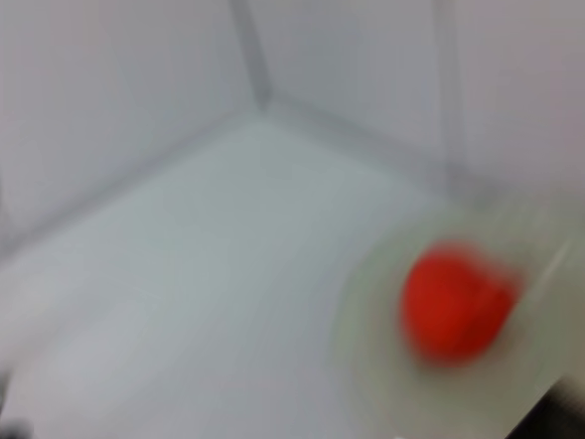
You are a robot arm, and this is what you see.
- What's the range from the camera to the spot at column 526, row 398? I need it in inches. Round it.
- approx. 17 inches
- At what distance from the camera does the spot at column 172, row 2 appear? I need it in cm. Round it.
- approx. 82 centimetres
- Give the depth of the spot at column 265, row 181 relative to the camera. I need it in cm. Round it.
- approx. 76 centimetres
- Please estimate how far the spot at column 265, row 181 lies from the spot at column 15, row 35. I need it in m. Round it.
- approx. 0.34 metres
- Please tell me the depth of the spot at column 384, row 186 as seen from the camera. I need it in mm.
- approx. 676 millimetres
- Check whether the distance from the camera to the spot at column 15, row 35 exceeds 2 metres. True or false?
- false
